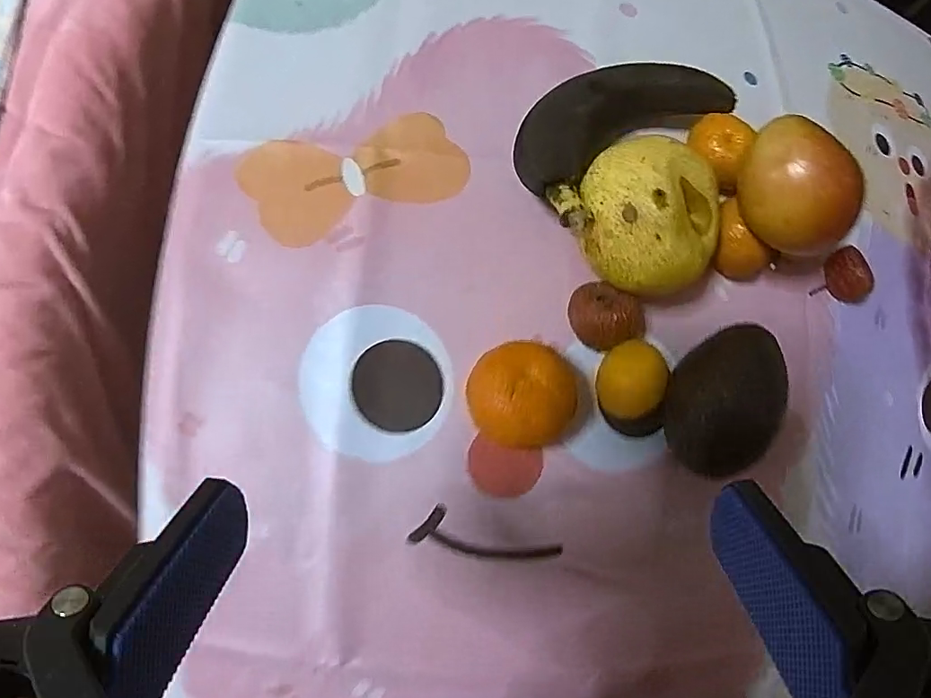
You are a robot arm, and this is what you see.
To slide the dark avocado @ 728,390 away from the centre of the photo, which side of it should you push on, left or right? Answer: Left.
If the picture were reflected across its vertical centre line, is the dark avocado then to the left or right of the large orange @ 519,386? Answer: Left.
If x were measured rightward from the left edge, which of the yellow pear and the image centre would have the higher x, the object or the centre? Answer: The object.
